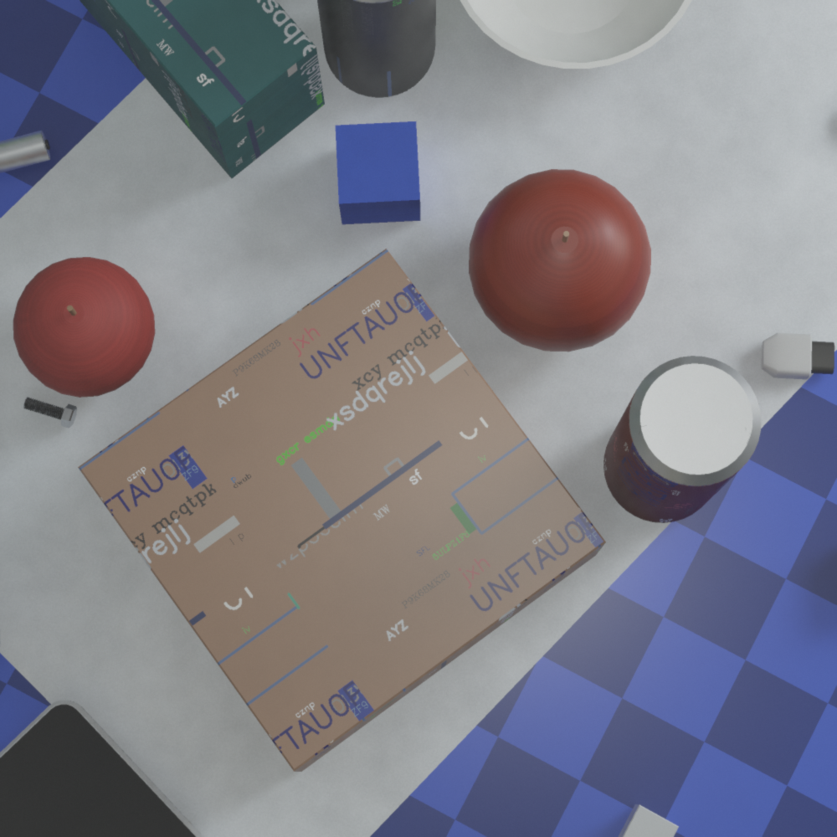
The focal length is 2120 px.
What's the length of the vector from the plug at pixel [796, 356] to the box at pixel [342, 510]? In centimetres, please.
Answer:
23
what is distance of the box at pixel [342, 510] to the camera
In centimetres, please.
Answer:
92
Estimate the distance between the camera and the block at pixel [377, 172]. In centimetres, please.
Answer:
97
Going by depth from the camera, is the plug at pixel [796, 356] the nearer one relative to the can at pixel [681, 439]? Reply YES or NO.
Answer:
NO
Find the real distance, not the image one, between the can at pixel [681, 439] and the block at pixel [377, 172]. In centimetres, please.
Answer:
21
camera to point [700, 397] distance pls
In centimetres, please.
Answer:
85
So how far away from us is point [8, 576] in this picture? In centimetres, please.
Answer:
97
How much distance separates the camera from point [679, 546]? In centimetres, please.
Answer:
98
